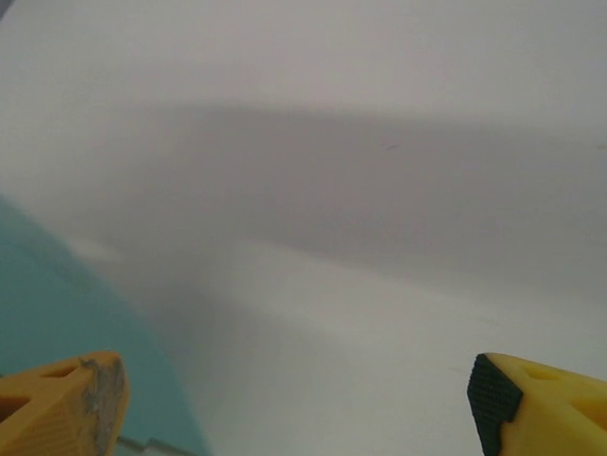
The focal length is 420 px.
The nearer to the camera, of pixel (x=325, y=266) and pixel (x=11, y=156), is pixel (x=325, y=266).
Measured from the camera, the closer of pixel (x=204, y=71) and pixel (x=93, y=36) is pixel (x=204, y=71).
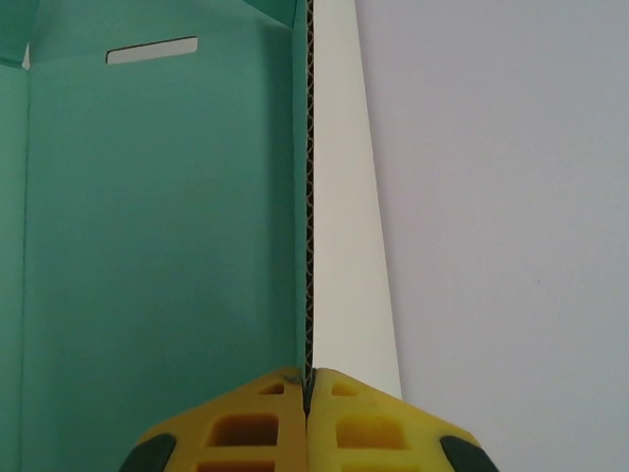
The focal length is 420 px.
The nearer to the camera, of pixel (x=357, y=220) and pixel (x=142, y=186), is pixel (x=142, y=186).
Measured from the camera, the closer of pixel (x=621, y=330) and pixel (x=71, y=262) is pixel (x=71, y=262).
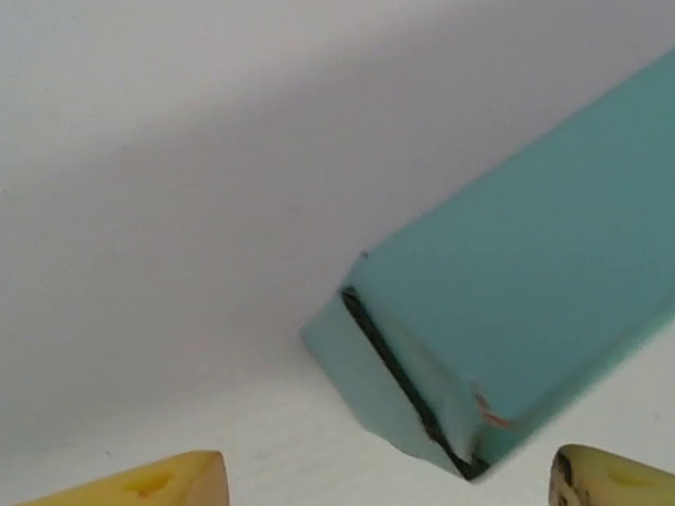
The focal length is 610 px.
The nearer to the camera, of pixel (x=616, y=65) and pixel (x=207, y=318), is pixel (x=207, y=318).
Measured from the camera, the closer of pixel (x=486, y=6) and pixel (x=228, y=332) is pixel (x=228, y=332).
